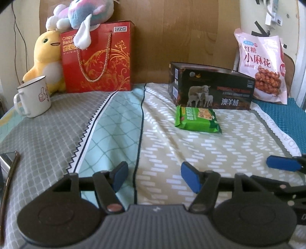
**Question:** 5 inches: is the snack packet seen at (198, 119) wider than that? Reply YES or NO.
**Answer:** NO

